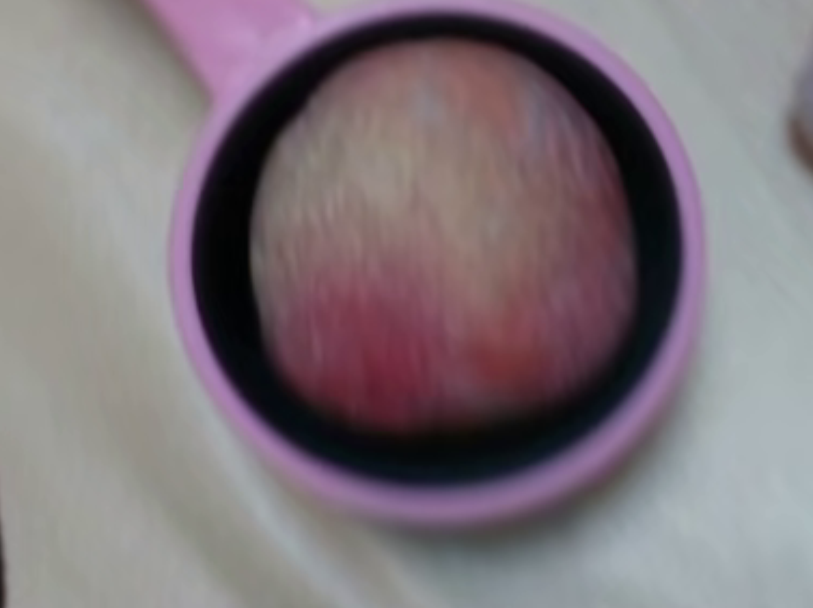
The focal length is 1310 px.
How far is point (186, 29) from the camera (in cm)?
23.0
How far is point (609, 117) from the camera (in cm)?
23.7
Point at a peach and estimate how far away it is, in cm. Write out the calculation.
Location: (447, 251)
Edges: (428, 42), (456, 429)
Size in pixels = √((456 − 428)² + (429 − 42)²) = 388 px
Real size ≈ 6.3 cm
Distance from the camera = focal length × real size / size in pixels = 1310 × 6.3 / 388 = 21.3 cm
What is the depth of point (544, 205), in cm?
20.7
